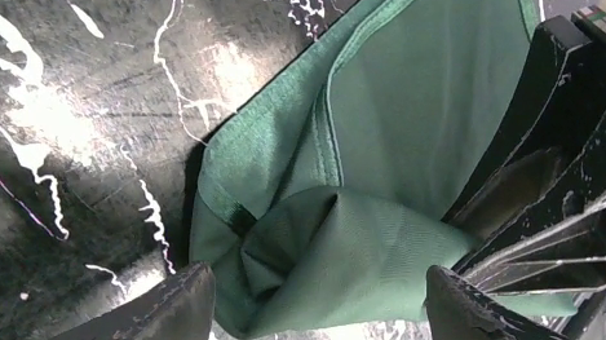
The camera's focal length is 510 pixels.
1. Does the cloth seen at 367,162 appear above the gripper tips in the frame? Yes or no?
Yes
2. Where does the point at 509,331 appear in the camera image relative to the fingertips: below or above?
Below
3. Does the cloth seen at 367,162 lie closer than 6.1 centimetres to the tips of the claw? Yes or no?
No
